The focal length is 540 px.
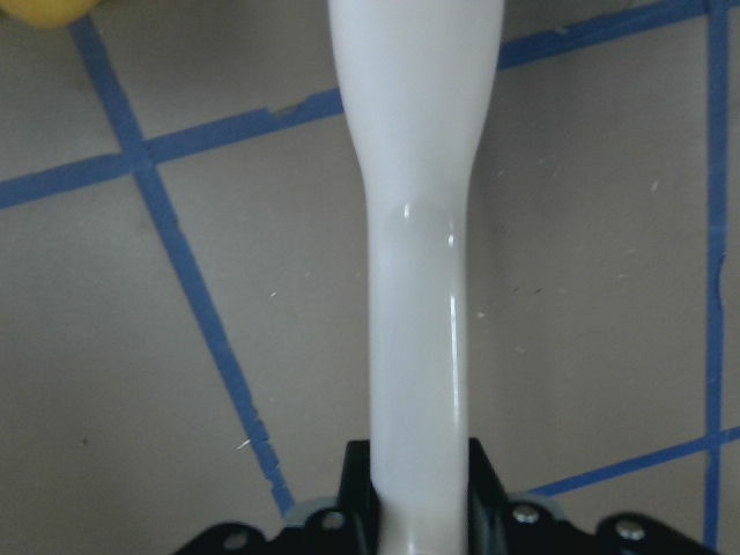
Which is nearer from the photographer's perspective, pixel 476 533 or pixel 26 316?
pixel 476 533

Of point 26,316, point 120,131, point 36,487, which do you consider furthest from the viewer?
point 36,487

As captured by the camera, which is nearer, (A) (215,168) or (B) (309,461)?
(A) (215,168)

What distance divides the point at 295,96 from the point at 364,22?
0.092 m

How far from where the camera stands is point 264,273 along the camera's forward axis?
0.769ft

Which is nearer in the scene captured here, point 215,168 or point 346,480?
point 346,480

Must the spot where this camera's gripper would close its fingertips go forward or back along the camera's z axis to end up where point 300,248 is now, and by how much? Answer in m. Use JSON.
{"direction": "forward", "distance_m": 0.072}

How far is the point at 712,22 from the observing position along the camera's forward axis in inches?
8.63

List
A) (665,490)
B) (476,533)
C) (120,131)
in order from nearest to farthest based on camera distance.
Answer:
(476,533) → (120,131) → (665,490)

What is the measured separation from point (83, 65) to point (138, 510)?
0.699 ft

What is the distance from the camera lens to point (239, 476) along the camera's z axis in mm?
275

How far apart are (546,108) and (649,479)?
0.231 m

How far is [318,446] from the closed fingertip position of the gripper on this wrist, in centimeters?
12.4

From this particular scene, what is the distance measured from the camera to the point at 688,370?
0.948ft

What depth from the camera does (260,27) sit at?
0.197 m

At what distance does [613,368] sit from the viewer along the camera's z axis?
28.1 centimetres

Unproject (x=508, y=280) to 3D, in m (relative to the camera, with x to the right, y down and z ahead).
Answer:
(0.064, 0.000, 0.252)

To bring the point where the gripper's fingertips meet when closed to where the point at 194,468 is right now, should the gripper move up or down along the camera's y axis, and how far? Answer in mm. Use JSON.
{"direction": "down", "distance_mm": 37}

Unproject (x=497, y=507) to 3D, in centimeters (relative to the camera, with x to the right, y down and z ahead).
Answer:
(2.8, 5.0, 11.9)

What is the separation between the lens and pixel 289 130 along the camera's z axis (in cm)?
21.2

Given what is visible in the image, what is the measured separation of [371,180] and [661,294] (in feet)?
0.660

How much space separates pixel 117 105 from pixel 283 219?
75mm

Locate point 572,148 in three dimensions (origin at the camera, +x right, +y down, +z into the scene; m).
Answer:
(0.087, -0.057, 0.232)

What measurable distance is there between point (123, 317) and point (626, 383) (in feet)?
0.829

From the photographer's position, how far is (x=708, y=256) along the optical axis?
263 millimetres

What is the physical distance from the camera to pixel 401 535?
0.133 meters

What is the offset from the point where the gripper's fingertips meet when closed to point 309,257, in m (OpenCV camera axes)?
(-0.039, -0.067, 0.074)
